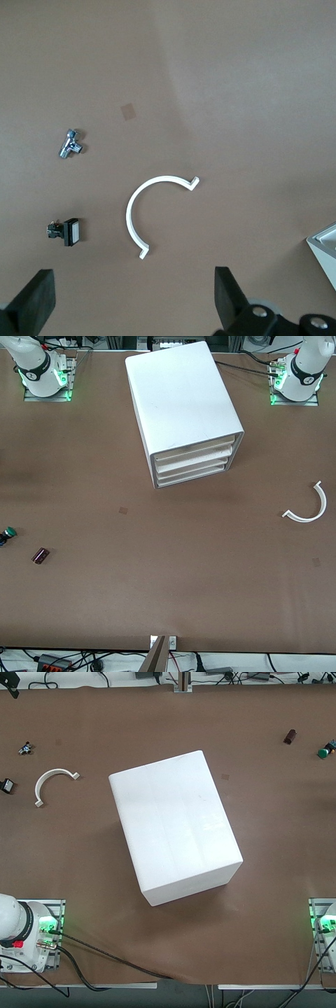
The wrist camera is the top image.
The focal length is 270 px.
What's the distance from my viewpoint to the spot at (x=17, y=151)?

~0.536 meters

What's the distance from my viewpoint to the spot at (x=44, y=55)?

~0.522 meters

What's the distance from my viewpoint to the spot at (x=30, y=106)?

~0.529 meters

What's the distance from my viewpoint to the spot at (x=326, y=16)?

~0.535 meters

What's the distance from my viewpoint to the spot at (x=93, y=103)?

~0.533 meters

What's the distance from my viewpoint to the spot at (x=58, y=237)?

~0.554 meters

